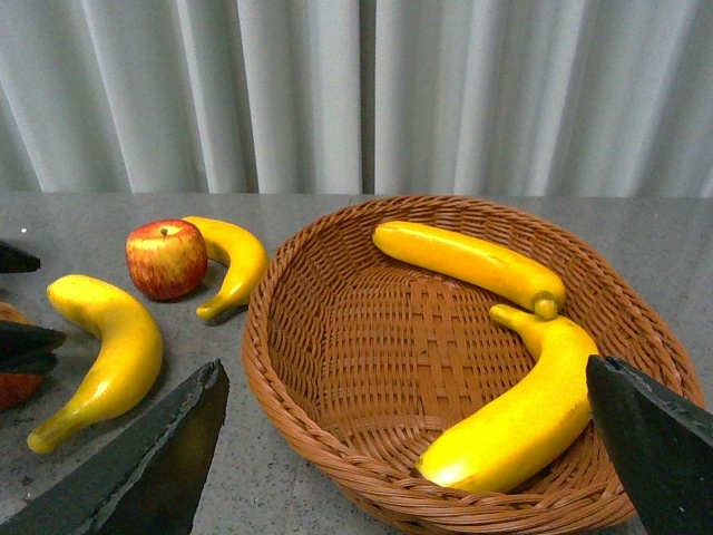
Lateral offset, tool tip to the apple at (167, 253)?
A: right: 6.7 inches B: left: 6.7 inches
Answer: B
Quick one: depth of the apple at (167, 253)?
A: 14.9 inches B: 31.1 inches C: 64.9 inches
Answer: A
